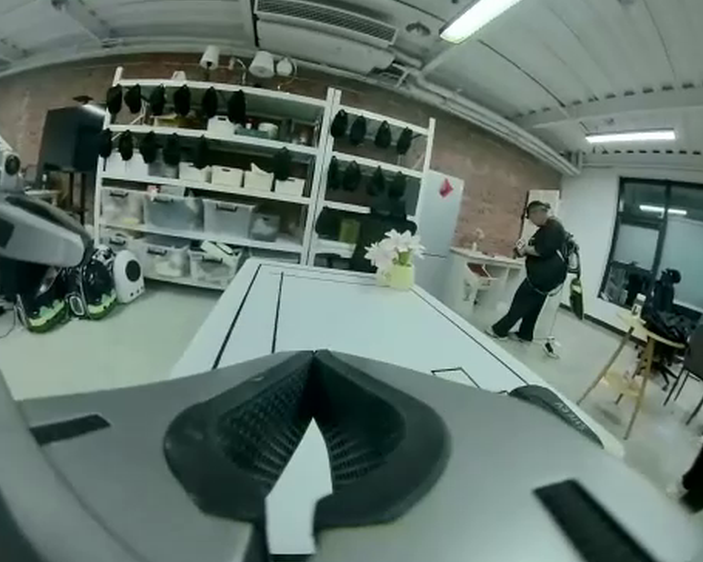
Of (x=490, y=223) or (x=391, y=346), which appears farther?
(x=490, y=223)

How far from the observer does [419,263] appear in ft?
8.030

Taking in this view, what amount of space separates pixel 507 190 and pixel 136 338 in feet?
15.747

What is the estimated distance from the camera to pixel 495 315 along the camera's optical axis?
308.5 cm

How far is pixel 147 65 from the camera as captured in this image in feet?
4.245

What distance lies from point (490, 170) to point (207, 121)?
3.717m

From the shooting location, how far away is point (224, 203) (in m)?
1.622

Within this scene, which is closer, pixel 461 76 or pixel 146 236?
pixel 146 236

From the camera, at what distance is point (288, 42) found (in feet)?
4.795

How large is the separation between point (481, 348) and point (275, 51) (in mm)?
2917

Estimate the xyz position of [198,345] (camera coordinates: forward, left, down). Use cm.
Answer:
(30.4, 22.2, 10.4)

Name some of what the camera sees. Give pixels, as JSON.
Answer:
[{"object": "case", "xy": [564, 413]}]

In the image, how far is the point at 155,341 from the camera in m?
1.214

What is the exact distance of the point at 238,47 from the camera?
147.6cm

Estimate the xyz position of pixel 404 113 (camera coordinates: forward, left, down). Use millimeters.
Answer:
(2400, -712, -2022)

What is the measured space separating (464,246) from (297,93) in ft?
9.929

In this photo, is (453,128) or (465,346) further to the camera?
(453,128)

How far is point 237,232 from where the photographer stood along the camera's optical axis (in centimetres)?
178.0
